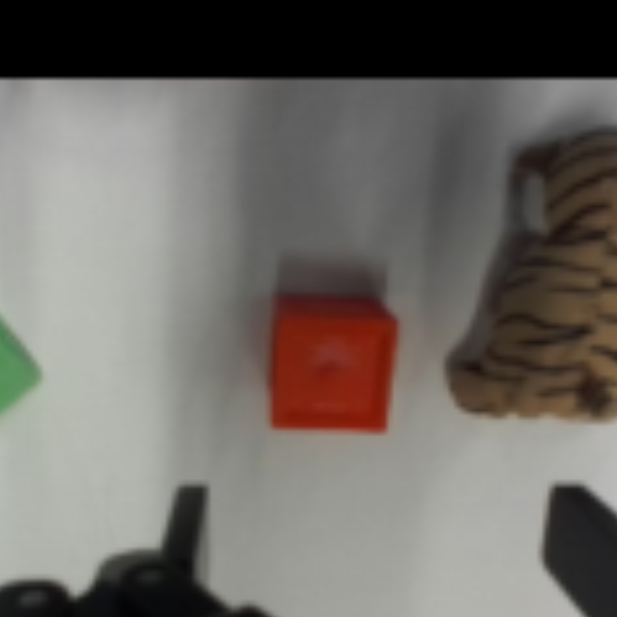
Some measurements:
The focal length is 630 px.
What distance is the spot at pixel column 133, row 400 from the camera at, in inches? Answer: 13.6 in
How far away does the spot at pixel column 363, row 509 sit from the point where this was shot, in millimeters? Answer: 367 mm
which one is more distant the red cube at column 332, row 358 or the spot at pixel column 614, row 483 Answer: the spot at pixel column 614, row 483
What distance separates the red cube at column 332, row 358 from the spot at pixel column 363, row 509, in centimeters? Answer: 12.4 cm
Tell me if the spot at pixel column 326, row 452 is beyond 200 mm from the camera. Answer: yes
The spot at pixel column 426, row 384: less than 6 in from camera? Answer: no
